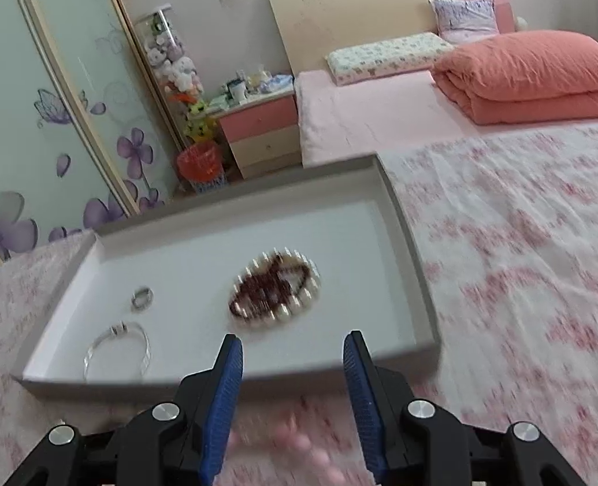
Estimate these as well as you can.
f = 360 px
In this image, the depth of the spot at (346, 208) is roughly 31 cm.
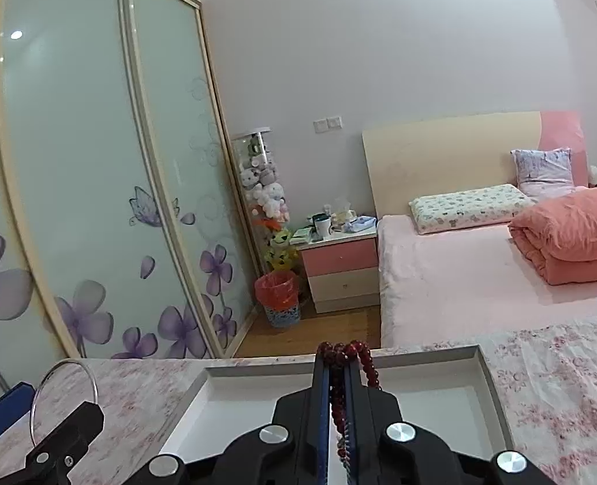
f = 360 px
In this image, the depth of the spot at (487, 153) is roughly 195 cm.
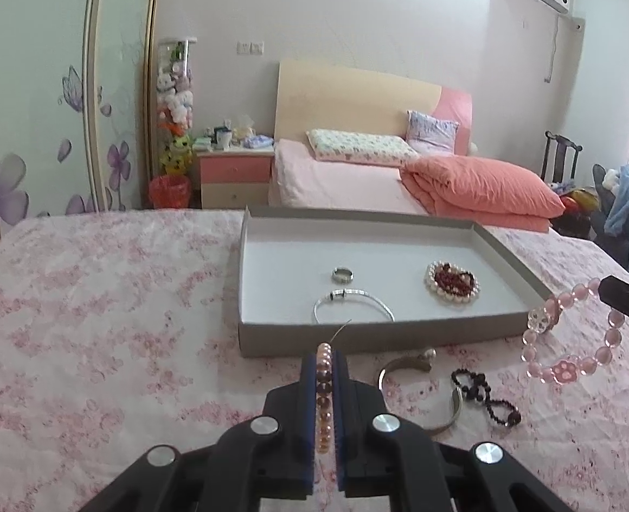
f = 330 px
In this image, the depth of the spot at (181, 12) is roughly 166 cm.
